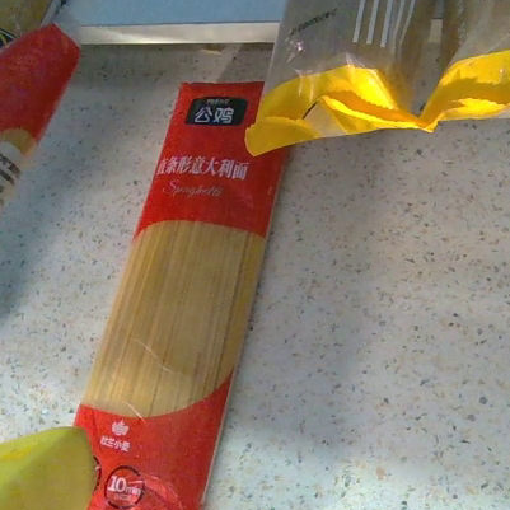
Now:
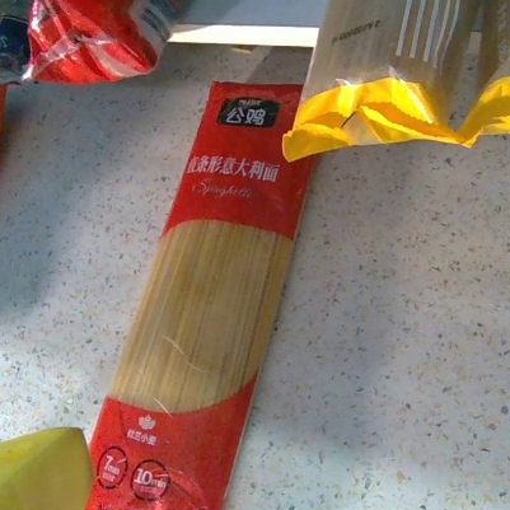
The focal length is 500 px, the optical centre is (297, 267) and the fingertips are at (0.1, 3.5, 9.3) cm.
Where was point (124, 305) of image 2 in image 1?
[97, 312]
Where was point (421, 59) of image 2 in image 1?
[378, 45]
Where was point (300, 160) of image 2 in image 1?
[267, 155]
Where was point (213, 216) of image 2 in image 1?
[183, 217]
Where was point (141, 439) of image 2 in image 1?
[114, 445]
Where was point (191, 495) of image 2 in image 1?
[166, 501]
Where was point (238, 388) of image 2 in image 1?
[213, 389]
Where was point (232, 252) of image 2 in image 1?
[203, 251]
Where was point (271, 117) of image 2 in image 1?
[239, 115]
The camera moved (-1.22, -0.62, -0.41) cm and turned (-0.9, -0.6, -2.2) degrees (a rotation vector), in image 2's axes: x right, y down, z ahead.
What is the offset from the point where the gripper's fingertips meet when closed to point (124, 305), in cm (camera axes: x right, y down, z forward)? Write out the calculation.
Same point in image 1: (97, 312)
Lens distortion: small
With the camera's turn undone = (97, 312) rotated by (0.9, 0.6, 2.2) degrees = (102, 296)
Parallax in x = 102 − 124 = -22 px
Pixels from centre = 102 − 297 = -195 px
Depth = (focal length × move right − pixels from centre × move ahead) / parallax = (500 × (-1.22) − (-195) × (-0.41)) / (-22) = (-610 − 79.95) / (-22) = -689.95 / (-22) = 31.4 cm
Right of the camera = (x − centre x) × depth / focal length = (124 − 297) × 31.4 / 500 = -10.9 cm
Down from the camera = (y − centre y) × depth / focal length = (305 − 267) × 31.4 / 500 = 2.4 cm
Offset = (right, down, depth) − fingertips = (-10.9, 2.4, 31.4) − (0.1, 3.5, 9.3) = (-11.0, -1.1, 22.1) cm
Is that point where the fingertips would close? no
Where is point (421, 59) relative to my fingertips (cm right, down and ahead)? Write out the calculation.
Same point in image 1: (378, 45)
Lens distortion: small
With the camera's turn undone = (378, 45) rotated by (0.9, 0.6, 2.2) degrees = (393, 39)
Parallax in x = 393 − 421 = -28 px
Pixels from centre = 393 − 297 = 96 px
Depth = (focal length × move right − pixels from centre × move ahead) / parallax = (500 × (-1.22) − 96 × (-0.41)) / (-28) = (-610 − (-39.36)) / (-28) = -570.64 / (-28) = 20.4 cm
Right of the camera = (x − centre x) × depth / focal length = (421 − 297) × 20.4 / 500 = 5.1 cm
Down from the camera = (y − centre y) × depth / focal length = (59 − 267) × 20.4 / 500 = -8.5 cm
Offset = (right, down, depth) − fingertips = (5.1, -8.5, 20.4) − (0.1, 3.5, 9.3) = (5.0, -12.0, 11.1) cm
Is that point where the fingertips would close? no
